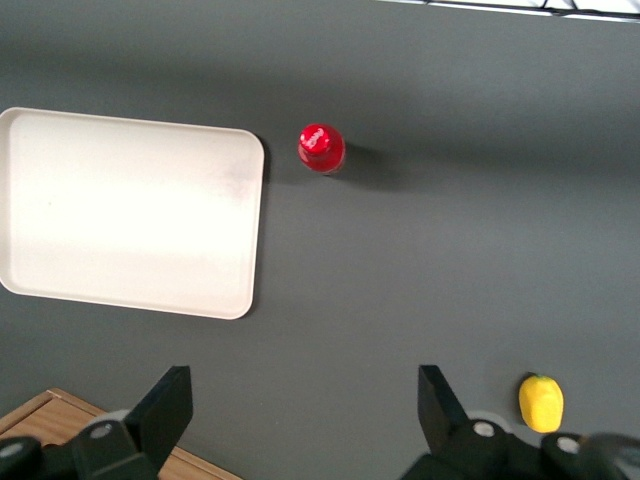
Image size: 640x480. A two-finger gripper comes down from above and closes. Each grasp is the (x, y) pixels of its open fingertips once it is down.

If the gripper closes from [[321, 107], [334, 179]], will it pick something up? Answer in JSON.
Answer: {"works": true}

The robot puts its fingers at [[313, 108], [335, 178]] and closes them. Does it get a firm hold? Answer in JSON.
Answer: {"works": true}

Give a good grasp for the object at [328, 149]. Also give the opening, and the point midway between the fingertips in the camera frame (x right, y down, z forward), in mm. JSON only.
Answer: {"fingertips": [[307, 116], [332, 171]], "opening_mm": 59, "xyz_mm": [-4, -94, 379]}

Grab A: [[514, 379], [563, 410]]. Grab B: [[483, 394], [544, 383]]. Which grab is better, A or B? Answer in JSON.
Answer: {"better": "A", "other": "finger_hits_object"}

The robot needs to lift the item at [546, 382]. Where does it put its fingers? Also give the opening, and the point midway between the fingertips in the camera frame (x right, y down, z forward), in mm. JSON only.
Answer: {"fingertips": [[523, 424], [537, 368]], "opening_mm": 87, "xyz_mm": [295, 225, 549]}

